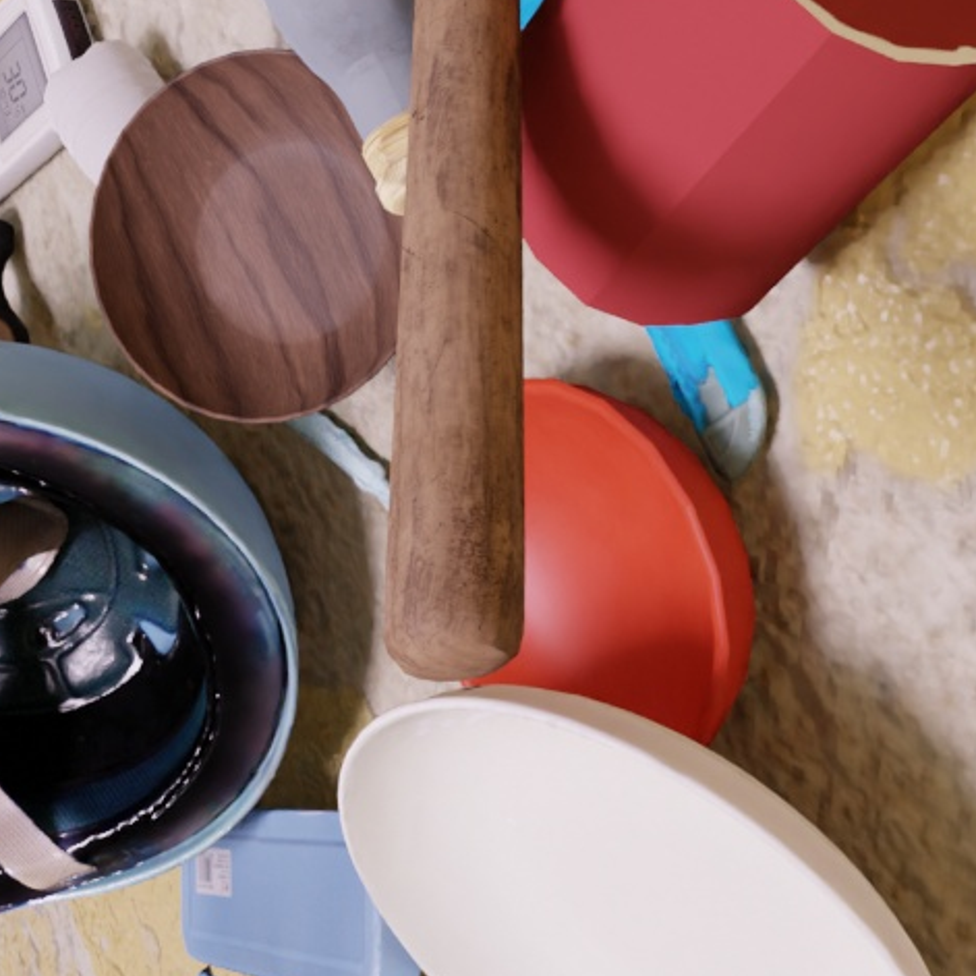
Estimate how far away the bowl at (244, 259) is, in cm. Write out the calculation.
Opposite edges: (254, 49), (254, 424)
Physical size ≈ 12.2 cm
Apparent size = 424 - 49 = 375 px
Focal length ≈ 1900 px
Depth = focal length · physical size / apparent size = 1900 · 12.2 / 375 = 61.8 cm
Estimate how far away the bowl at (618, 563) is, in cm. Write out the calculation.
Opposite edges: (651, 416), (606, 703)
Physical size ≈ 8.3 cm
Apparent size = √((651 - 606)² + (703 - 416)²) = 291 px
Depth = focal length · physical size / apparent size = 1900 · 8.3 / 291 = 54.2 cm
